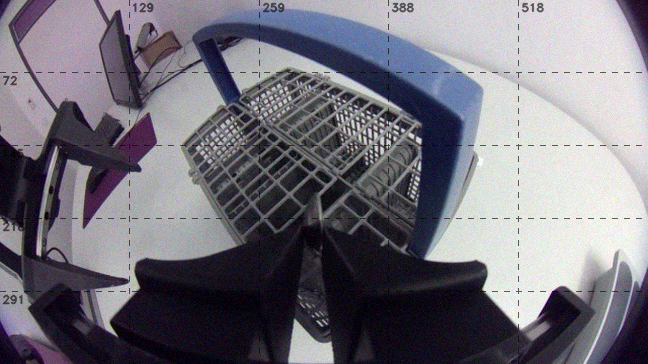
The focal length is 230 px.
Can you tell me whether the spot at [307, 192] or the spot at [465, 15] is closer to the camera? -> That's the spot at [307, 192].
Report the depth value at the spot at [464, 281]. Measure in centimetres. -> Depth: 3.6 cm.
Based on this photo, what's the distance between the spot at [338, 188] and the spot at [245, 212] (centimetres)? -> Roughly 6.1 cm in a straight line.
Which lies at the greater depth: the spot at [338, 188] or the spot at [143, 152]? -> The spot at [143, 152] is the farther one.
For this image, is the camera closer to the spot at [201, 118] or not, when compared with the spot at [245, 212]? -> nope
